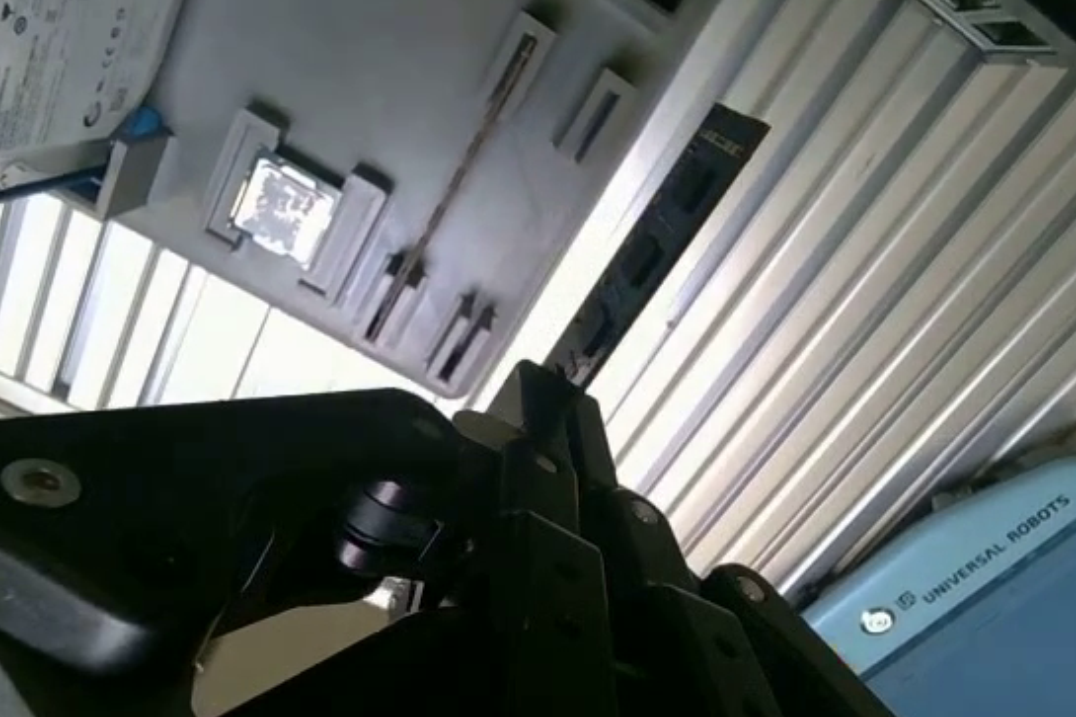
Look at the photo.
1. Tell me the actual length of the ram. Tell me briefly.
around 5.6 cm
2. I want to know how far the ram at (670, 228) is from the light blue pendant at (1015, 623). Answer in a sentence.
They're about 36.2 cm apart.
3. Estimate the camera's range to the light blue pendant. Tell me briefly.
About 39.3 cm.
